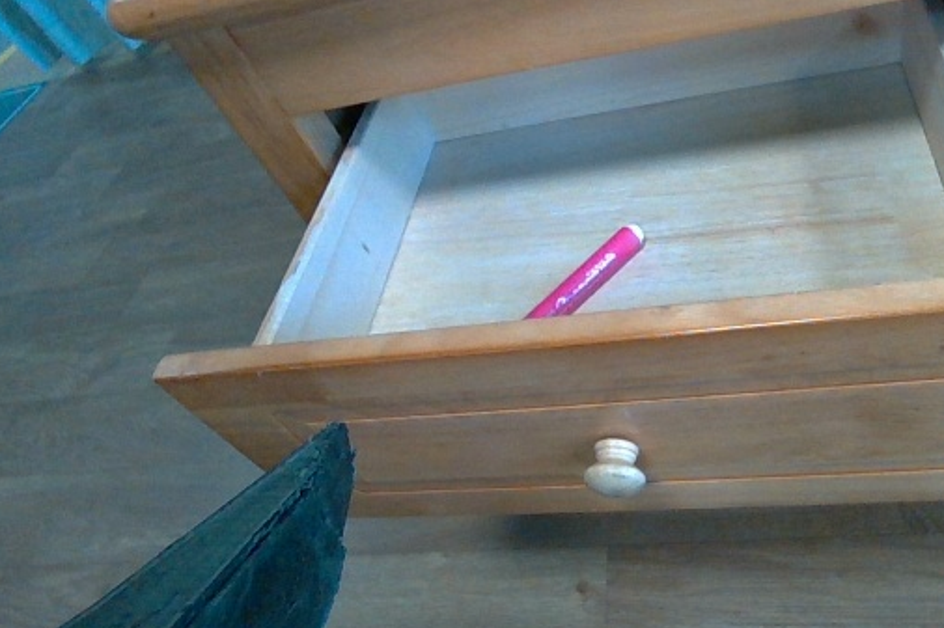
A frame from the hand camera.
Input: What is the forward (approach-axis) distance from the jaw tips to the drawer at (655, 351)?
Output: 135 millimetres
Input: What is the forward (approach-axis) distance from the jaw tips to the marker at (584, 273)?
Output: 286 millimetres
Input: What lateral correction lines the TCP up with the marker at (584, 273)?
Output: Left by 7 millimetres
Input: State the lateral offset of the drawer at (655, 351) with respect to the gripper tips.
Output: Right by 17 millimetres
